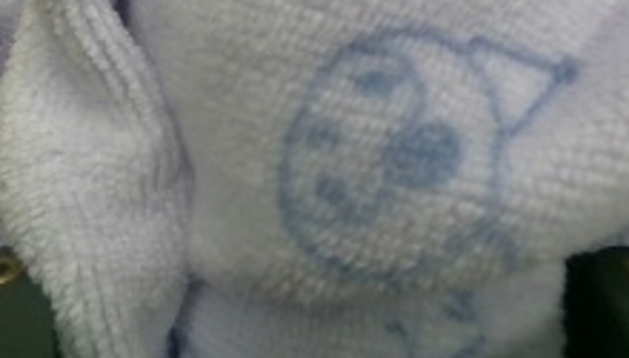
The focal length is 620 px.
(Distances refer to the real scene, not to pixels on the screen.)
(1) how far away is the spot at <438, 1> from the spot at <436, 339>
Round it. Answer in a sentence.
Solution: It comes to 4 cm.
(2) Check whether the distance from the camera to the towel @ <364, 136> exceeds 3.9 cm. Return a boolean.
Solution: True
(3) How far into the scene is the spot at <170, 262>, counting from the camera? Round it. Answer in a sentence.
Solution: It's 7 cm away.
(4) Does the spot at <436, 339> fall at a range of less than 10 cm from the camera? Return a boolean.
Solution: True
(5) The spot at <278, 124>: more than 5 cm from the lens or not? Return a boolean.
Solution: True
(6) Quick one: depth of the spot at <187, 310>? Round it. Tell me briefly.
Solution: Approximately 8 cm.
